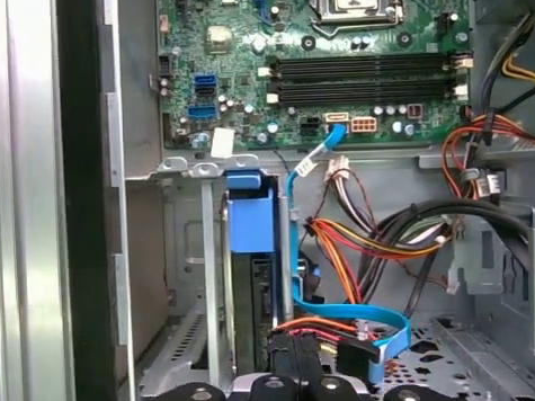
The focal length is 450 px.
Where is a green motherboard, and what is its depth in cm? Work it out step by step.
Pixel: (309, 19)
Opposite edges: (158, 29), (468, 23)
Span in pixels = √((468 − 158)² + (29 − 23)²) = 310 px
True span ≈ 24.7 cm
Depth = focal length × true span ÷ span in pixels = 450 × 24.7 ÷ 310 = 35.9 cm
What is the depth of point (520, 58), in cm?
35.7
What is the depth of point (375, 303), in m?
0.374
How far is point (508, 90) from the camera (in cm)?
35.7
